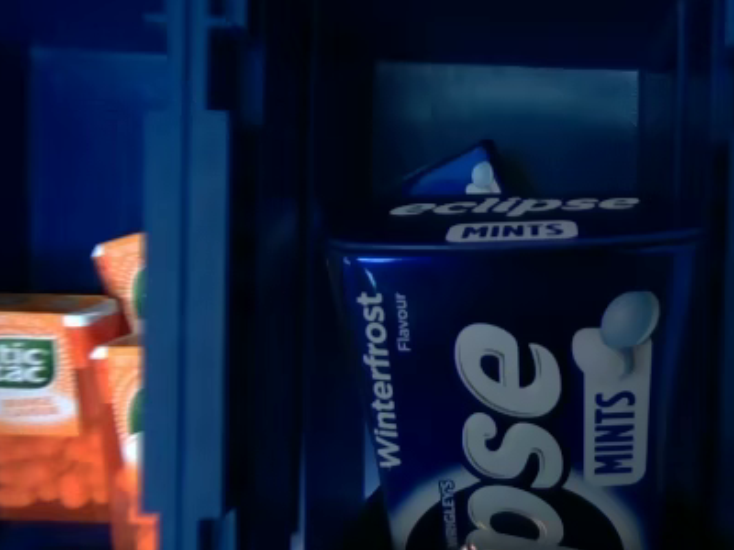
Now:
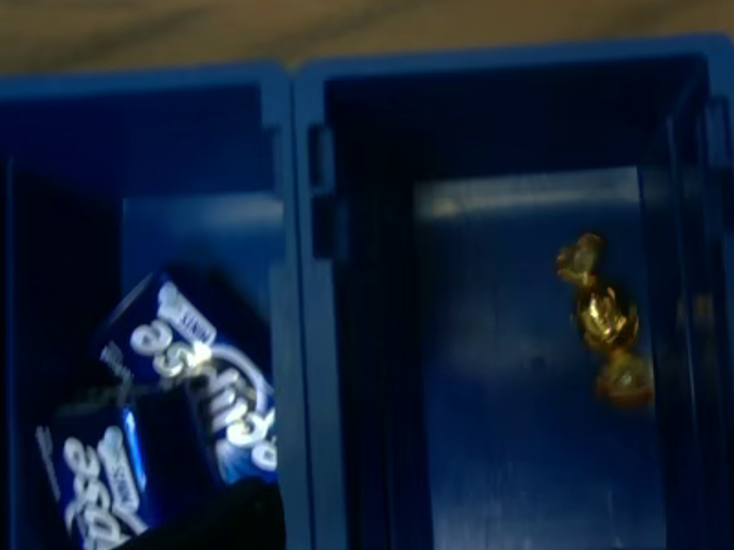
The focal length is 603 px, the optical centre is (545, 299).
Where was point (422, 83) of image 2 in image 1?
out of view
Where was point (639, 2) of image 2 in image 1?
out of view
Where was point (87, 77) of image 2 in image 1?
out of view
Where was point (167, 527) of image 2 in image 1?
on the gripper
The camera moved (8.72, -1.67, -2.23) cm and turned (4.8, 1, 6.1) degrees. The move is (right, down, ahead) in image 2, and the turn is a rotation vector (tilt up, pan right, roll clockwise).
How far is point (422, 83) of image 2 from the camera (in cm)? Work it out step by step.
In image 1: out of view, so can't triangulate
Depth ≈ 14.2 cm
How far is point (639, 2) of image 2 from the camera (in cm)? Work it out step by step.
In image 1: out of view, so can't triangulate
Depth ≈ 22.6 cm
